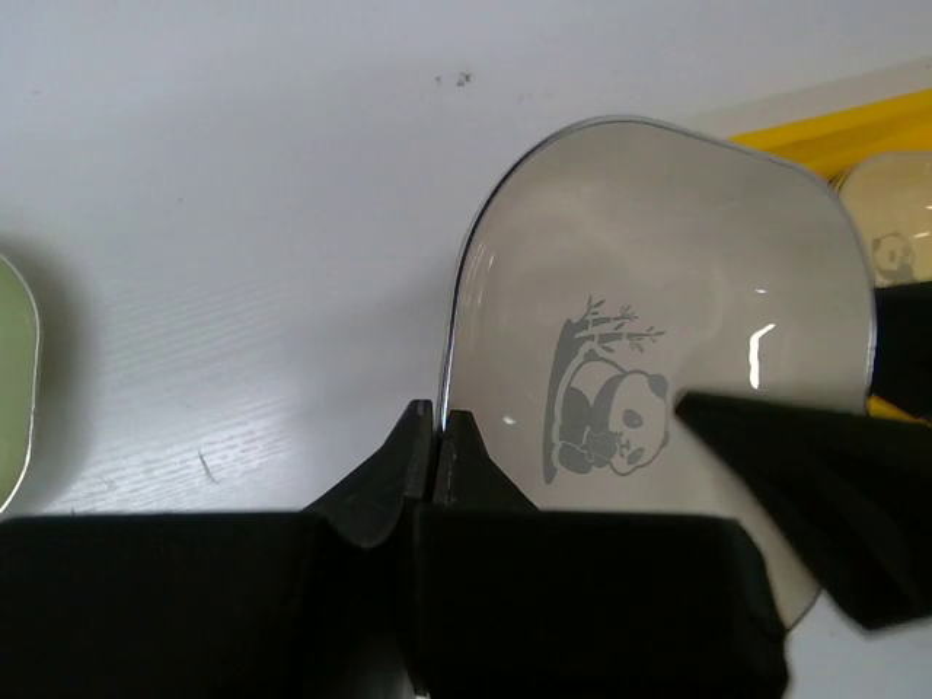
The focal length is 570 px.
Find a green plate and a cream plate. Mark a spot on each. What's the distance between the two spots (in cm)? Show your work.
Green plate: pixel (18, 305), depth ≈ 26.8 cm
Cream plate: pixel (645, 261), depth ≈ 18.2 cm
Gap in the image plane ≈ 27.0 cm
Depth gap = 26.8 - 18.2 = 8.6 cm
Distance = √(gap in the image plane² + depth gap²) = √(27.0² + 8.6²) = 28.3 cm
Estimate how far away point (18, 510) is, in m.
0.27
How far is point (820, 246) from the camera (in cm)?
18.9
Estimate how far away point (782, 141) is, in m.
0.32
